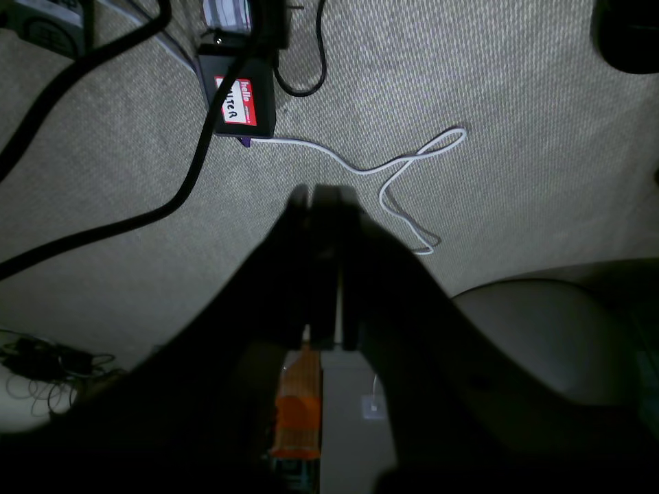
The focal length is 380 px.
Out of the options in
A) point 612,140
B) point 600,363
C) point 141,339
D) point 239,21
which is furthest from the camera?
point 141,339

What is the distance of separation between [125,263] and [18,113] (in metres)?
0.452

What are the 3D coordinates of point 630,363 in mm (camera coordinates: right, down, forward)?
(831, 323, 1027)

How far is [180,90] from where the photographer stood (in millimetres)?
629

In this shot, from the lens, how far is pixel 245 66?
513 millimetres

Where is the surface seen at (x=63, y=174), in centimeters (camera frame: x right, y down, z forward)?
(-55.5, -15.1, 78.2)

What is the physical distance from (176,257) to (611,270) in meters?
1.193

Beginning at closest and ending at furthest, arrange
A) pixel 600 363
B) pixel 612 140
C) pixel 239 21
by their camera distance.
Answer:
pixel 239 21
pixel 612 140
pixel 600 363

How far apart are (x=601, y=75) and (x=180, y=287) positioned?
1.111 m

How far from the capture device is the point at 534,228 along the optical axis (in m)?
0.888

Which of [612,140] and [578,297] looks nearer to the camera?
[612,140]

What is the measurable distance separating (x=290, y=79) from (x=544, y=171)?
0.526 meters

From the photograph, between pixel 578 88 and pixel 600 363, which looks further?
pixel 600 363

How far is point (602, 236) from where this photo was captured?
91.5 cm

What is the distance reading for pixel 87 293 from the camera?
117.8cm

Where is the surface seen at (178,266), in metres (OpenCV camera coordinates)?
(-0.417, 0.055, 1.043)

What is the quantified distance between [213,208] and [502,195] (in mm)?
634

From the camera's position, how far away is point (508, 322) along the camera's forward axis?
3.435ft

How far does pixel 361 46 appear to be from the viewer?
0.555 meters

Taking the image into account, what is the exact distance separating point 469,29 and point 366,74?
15.6 centimetres

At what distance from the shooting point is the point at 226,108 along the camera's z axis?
0.551 m

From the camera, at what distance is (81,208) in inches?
34.02

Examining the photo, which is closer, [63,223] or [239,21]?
[239,21]
